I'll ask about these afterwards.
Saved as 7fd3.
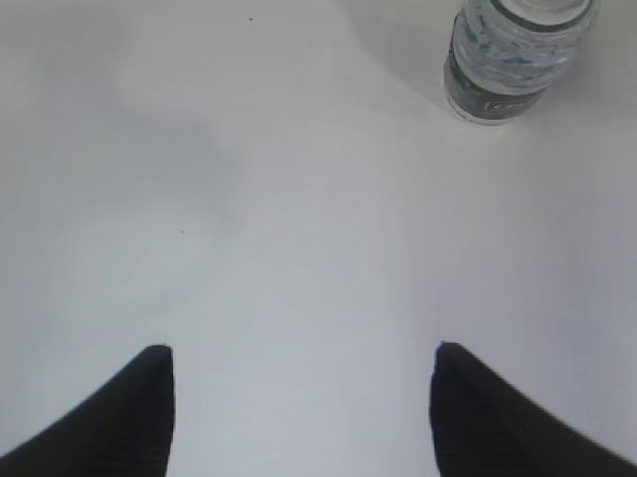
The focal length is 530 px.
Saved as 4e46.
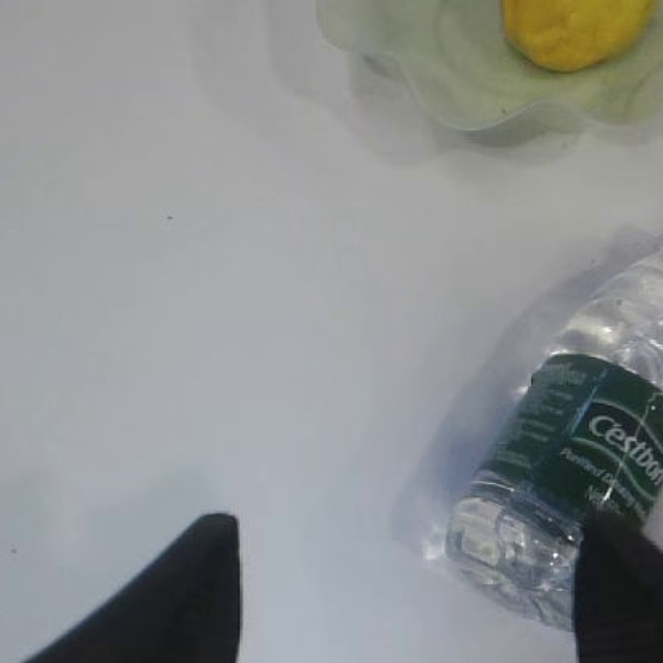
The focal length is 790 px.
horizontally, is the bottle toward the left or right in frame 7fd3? right
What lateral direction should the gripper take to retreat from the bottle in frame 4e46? left
